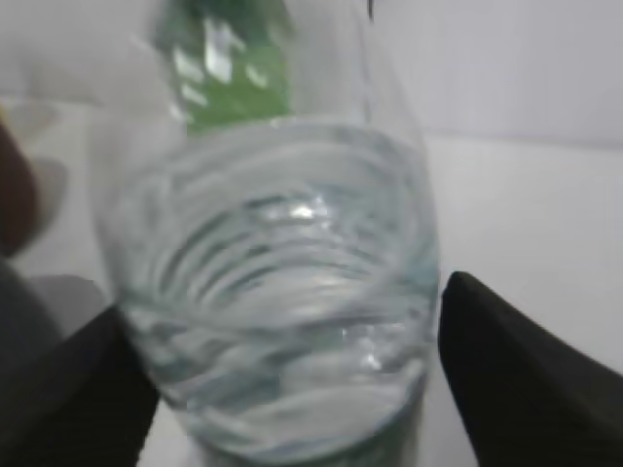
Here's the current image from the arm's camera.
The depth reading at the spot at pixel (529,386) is 0.080 m.
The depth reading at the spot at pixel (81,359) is 0.082 m.
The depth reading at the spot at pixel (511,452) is 0.087 m.
